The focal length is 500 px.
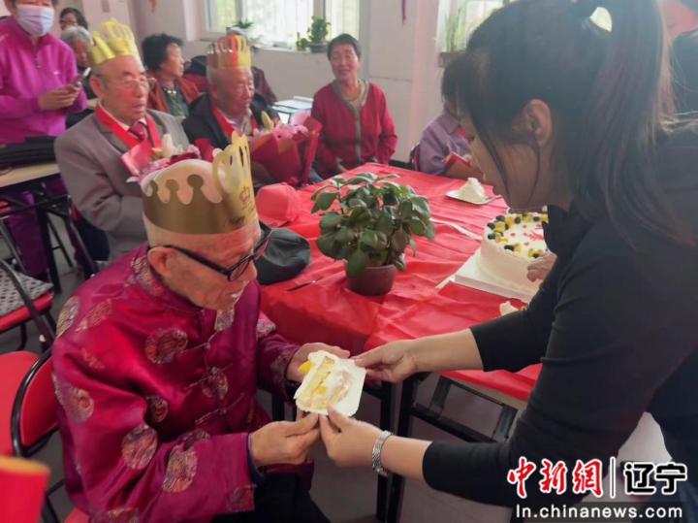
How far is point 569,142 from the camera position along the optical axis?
78 cm

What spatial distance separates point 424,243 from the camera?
208 cm

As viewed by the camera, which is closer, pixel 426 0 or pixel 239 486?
pixel 239 486

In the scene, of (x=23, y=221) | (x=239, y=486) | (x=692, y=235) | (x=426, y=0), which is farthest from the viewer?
(x=426, y=0)

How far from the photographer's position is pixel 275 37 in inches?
256

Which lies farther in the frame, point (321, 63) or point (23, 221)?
point (321, 63)

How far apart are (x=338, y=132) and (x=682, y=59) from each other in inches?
97.7

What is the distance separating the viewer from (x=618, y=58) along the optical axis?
0.71m

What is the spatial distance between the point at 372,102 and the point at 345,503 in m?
2.93

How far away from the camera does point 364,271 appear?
1610 millimetres

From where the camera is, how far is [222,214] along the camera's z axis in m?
1.03

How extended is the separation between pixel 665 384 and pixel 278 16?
21.6ft

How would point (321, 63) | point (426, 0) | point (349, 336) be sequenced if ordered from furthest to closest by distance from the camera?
point (321, 63)
point (426, 0)
point (349, 336)

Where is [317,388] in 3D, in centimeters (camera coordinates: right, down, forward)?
(-8, 31, 122)

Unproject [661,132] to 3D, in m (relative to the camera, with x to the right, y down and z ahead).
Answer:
(0.48, -0.20, 0.77)

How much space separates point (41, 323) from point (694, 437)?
2.23 meters

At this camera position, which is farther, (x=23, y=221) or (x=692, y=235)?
(x=23, y=221)

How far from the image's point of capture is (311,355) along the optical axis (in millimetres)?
1322

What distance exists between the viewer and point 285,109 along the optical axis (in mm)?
5000

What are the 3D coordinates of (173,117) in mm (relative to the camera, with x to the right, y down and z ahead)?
(-916, -747, 2619)

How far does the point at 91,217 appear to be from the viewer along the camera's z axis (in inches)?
83.5

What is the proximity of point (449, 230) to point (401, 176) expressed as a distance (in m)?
0.85

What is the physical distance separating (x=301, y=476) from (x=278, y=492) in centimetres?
8
